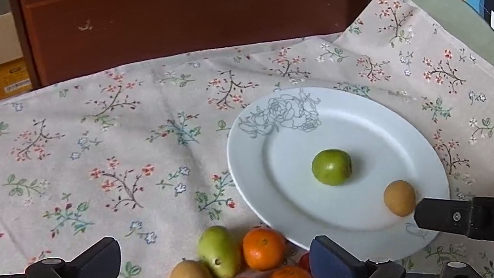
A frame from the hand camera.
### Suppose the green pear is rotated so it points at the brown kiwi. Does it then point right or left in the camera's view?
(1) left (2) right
2

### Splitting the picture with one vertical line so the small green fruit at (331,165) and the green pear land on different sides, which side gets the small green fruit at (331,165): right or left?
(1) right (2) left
1

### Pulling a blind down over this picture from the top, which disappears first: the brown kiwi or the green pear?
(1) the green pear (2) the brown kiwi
2

